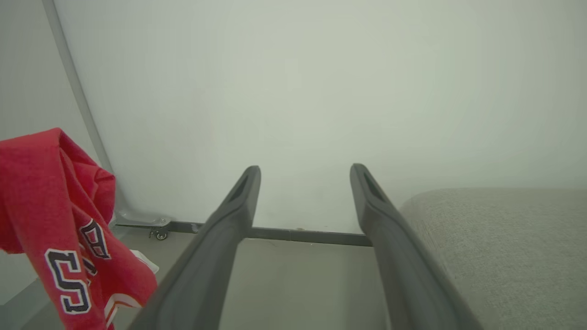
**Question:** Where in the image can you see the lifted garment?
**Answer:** column 59, row 220

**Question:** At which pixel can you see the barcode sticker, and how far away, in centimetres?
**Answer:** The camera can't see the barcode sticker from here.

